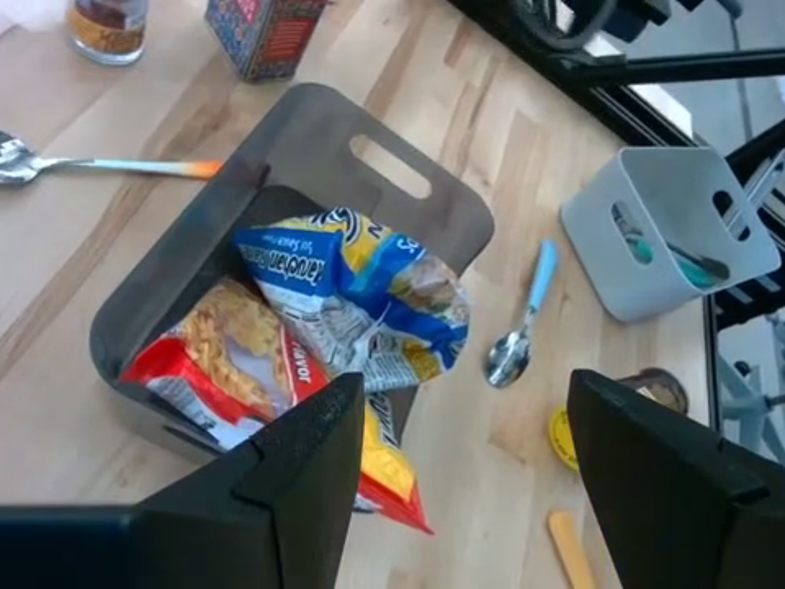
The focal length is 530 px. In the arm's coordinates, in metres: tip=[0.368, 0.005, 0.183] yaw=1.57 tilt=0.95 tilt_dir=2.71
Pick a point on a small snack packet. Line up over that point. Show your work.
Small snack packet: at (368, 300)
Spot straight below the gripper: (242, 500)
Offset right in the picture ~ 0.018 m
Offset up in the picture ~ 0.070 m
Picture right, in the arm's axes = (cos(yaw), sin(yaw)) = (cos(1.57), sin(1.57)) = (0.001, 1.000)
Picture up, in the arm's axes = (-sin(yaw), cos(yaw)) = (-1.000, 0.001)
Move = offset right * picture right + offset up * picture up = 0.018 * (0.001, 1.000) + 0.070 * (-1.000, 0.001) = (-0.070, 0.018) m
Target = tip + move = (0.368, 0.005) + (-0.070, 0.018) = (0.298, 0.023) m
Distance to move = sqrt((-0.070)**2 + 0.018**2) = 0.072 m
Lined up before moving (within 0.02 m)? 0.072 >= 0.02, so no
